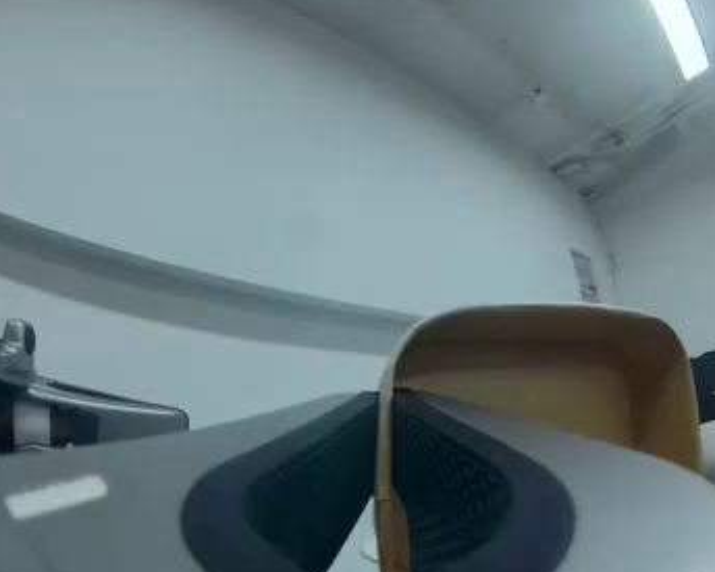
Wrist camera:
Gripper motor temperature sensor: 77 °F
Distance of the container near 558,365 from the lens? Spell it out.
fourteen centimetres
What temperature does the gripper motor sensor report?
The gripper motor sensor reports a temperature of 77 °F.
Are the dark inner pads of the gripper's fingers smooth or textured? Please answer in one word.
Textured
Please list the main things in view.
Gripper fingers, a yellowish-brown container, walls, a ceiling light
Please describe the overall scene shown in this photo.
A gripper with dark, ridged pads is pinching the edge of an open, yellowish-brown container in a room with pale walls. A bright light is visible on the ceiling at the upper right, and a grey and black device stands at the left.
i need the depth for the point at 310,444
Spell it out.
eight centimetres
